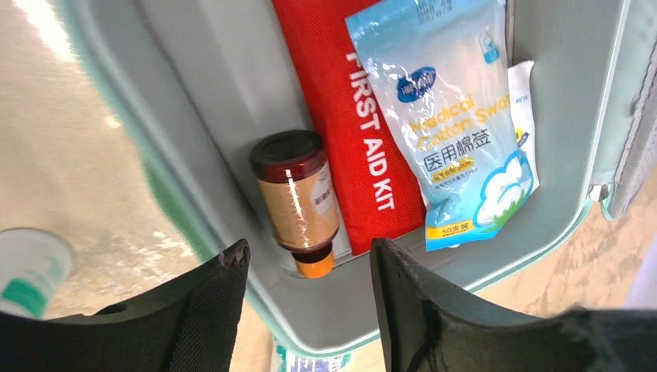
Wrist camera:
Looking at this frame, should the TCP go left to align with the packet at 428,43? -> no
How far away along the pointing direction is the small white bottle at 35,252 from the gripper fingertips? -> About 21mm.
With respect to the gripper, is the small white bottle at 35,252 located on the left or on the right? -> Hmm, left.
How far must the end effector move forward until its tips are level with the packet at 428,43? -> 100mm.
